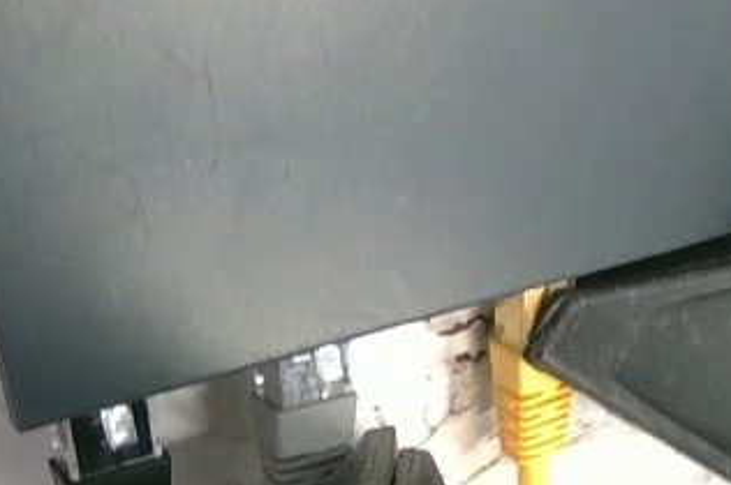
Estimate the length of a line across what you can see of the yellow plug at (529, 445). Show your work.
Real size ≈ 1.2 cm
Edge pixels: (503, 448), (568, 441)
Size in pixels = √((568 - 503)² + (448 - 441)²) = 65 px
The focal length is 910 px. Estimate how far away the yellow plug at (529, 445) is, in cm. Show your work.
Distance = focal length · real size / size in pixels = 910 · 1.2 / 65 = 16.8 cm
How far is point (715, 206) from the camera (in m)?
0.153
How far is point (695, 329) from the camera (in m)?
0.147
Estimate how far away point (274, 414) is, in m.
0.124
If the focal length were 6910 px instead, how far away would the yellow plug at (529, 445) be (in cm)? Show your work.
Distance = focal length · real size / size in pixels = 6910 · 1.2 / 65 = 127.6 cm
